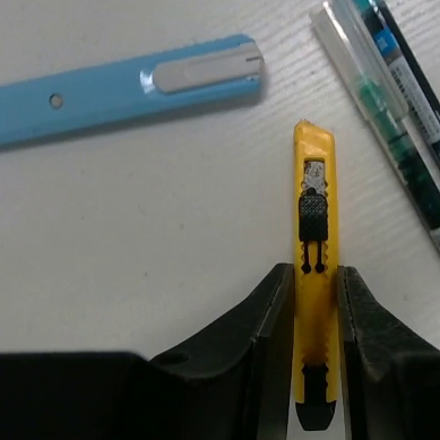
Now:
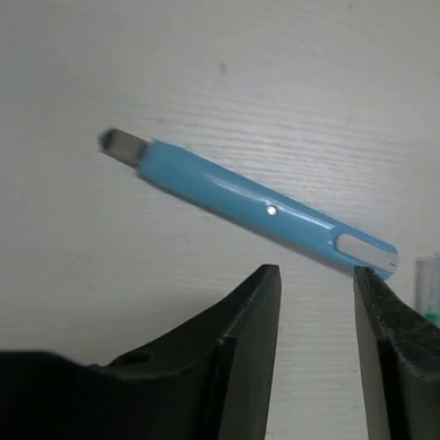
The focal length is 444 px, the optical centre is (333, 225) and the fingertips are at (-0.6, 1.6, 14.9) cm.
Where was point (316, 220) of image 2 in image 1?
[113, 74]
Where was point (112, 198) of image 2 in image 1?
out of view
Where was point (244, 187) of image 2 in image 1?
[15, 95]
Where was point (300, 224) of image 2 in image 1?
[97, 93]
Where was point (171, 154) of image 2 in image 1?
out of view
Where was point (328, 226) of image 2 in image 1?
[135, 71]
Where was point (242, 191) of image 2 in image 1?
[13, 103]
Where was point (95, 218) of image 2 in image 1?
out of view
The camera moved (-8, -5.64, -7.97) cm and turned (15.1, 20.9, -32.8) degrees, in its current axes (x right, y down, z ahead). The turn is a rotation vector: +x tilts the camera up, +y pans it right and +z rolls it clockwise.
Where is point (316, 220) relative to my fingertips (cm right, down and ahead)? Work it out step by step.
In image 1: (113, 74)
Lens distortion: small
Corrected for the turn = (113, 74) rotated by (-15.1, -20.9, 32.8) degrees = (19, 17)
Shift in x = 19 - 316 = -297 px
Pixels from centre = 19 - 333 = -314 px
Depth = (focal length * move right - pixels from centre * move ahead) / shift = (444 * (-8) - (-314) * (-7.97)) / (-297) = (-3552 - 2502.58) / (-297) = -6054.58 / (-297) = 20.4 cm
Right of the camera = (x - centre x) * depth / focal length = (316 - 333) * 20.4 / 444 = -0.8 cm
Down from the camera = (y - centre y) * depth / focal length = (220 - 225) * 20.4 / 444 = -0.2 cm
From the fingertips = (right, down, depth) - fingertips = (-0.8, -0.2, 20.4) - (-0.6, 1.6, 14.9) = (-0.2, -1.8, 5.5) cm
Between the fingers? no
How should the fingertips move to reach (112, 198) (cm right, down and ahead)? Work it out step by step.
In image 1: out of view, so can't triangulate
Depth: about 18.0 cm
Right of the camera = (x - centre x) * depth / focal length = (112 - 333) * 18.0 / 444 = -9.0 cm
Down from the camera = (y - centre y) * depth / focal length = (198 - 225) * 18.0 / 444 = -1.1 cm
From the fingertips = (right, down, depth) - fingertips = (-9.0, -1.1, 18.0) - (-0.6, 1.6, 14.9) = (-8.4, -2.7, 3.1) cm
Between the fingers? no
